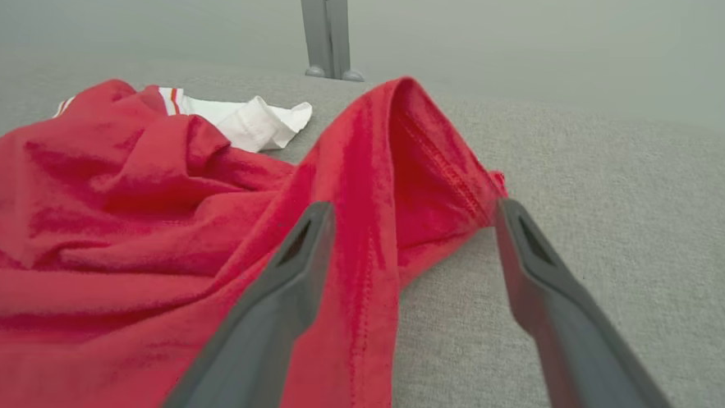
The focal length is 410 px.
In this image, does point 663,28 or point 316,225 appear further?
point 663,28

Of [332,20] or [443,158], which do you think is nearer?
[443,158]

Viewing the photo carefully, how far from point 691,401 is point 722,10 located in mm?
590

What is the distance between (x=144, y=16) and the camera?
734mm

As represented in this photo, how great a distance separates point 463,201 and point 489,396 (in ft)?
0.287

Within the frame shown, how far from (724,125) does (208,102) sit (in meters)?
0.754

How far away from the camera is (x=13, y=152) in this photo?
0.212 metres

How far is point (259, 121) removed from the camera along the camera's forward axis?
0.885ft

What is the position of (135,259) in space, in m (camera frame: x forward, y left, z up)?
(0.194, 0.103, -0.025)

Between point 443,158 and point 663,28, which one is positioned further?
point 663,28

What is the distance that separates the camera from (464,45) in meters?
0.616

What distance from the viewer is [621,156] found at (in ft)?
0.992

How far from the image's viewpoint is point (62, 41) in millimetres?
818

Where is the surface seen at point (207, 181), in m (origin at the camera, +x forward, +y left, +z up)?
(0.218, 0.080, 0.012)

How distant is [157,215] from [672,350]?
0.269 metres

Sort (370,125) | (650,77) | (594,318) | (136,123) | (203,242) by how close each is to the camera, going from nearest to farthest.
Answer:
(594,318)
(370,125)
(203,242)
(136,123)
(650,77)

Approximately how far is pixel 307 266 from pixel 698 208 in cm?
30.0

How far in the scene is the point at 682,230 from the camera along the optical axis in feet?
0.797

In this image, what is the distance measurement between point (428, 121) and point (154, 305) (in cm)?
14.1

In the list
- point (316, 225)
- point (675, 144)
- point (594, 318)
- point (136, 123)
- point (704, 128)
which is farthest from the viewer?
point (704, 128)

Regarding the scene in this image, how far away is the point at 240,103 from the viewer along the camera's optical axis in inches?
14.14

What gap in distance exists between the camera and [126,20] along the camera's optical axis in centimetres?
75.2

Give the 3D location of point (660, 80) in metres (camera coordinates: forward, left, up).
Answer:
(0.571, -0.461, 0.190)
